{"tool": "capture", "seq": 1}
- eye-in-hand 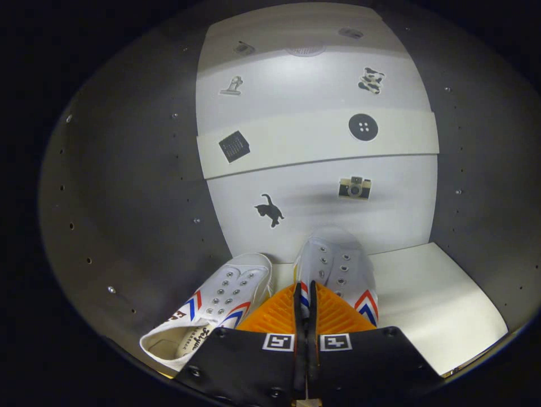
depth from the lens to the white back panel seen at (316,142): 22.1 centimeters
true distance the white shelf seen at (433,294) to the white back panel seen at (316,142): 26.6 centimeters
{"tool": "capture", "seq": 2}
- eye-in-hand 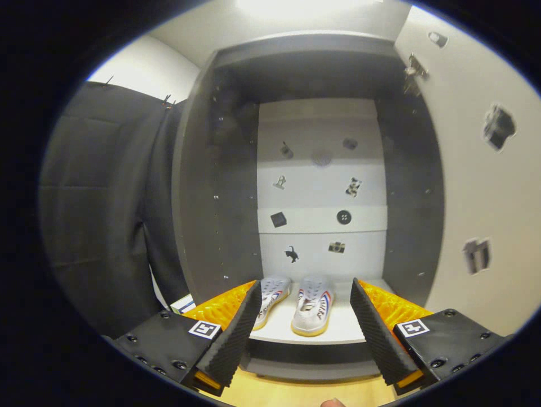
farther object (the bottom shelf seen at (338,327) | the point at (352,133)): the point at (352,133)
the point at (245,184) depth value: 45.6 centimeters
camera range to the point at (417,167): 23.4 centimeters
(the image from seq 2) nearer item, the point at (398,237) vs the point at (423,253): the point at (423,253)
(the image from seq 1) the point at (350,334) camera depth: 5.8 centimeters
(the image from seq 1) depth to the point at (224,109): 23.5 centimeters
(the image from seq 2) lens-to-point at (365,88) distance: 35.3 centimeters
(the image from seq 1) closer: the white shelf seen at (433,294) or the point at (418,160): the white shelf seen at (433,294)
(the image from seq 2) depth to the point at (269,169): 52.2 centimeters
